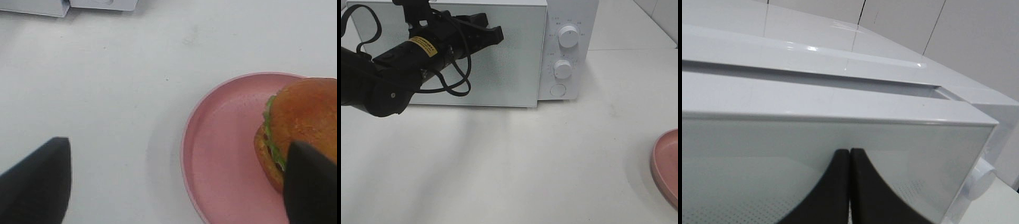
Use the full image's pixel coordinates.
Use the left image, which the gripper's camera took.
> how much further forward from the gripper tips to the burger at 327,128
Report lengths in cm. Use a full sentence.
Along the tool axis, the burger at 327,128 sits beyond the tool tip by 15.4 centimetres.
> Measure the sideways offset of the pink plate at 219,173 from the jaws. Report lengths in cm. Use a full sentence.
The side offset from the fingertips to the pink plate at 219,173 works out to 4.0 centimetres right.
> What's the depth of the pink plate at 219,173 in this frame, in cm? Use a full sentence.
The scene depth at the pink plate at 219,173 is 36.7 centimetres.
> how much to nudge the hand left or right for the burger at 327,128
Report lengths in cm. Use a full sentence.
For the fingers to line up with the burger at 327,128, the hand should shift 11.6 centimetres right.
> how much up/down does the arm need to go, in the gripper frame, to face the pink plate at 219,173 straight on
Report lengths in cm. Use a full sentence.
In gripper coordinates, the vertical delta from the gripper's pointing axis to the pink plate at 219,173 is 15.4 centimetres down.
